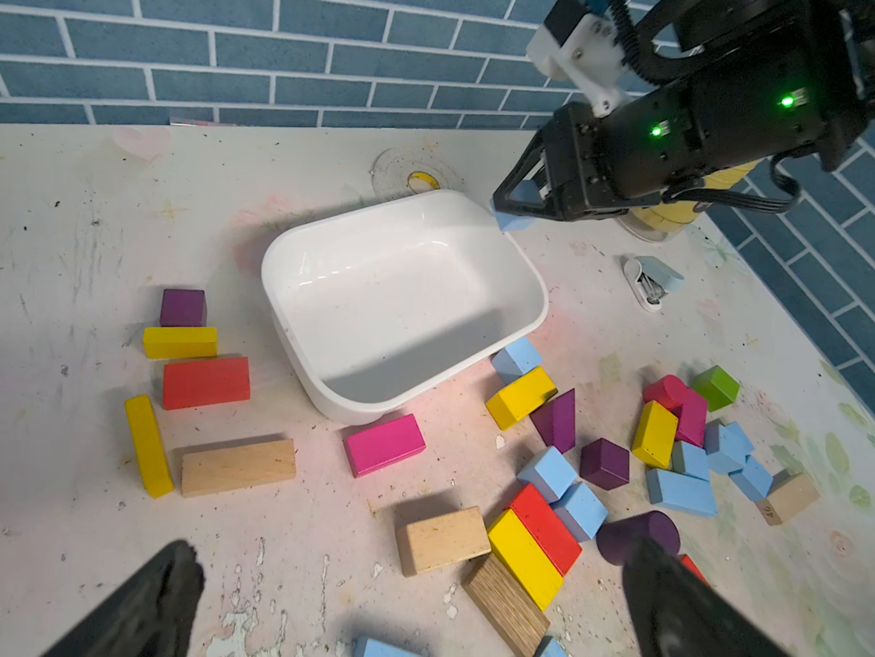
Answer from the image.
The image puts the white tray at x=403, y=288 at a depth of 44.0 centimetres.
The gap between the jaw tips and the pink brick at x=377, y=448 is about 25.1 centimetres.
Taken left-right from the claw, the white tray is located 0.5 centimetres left.
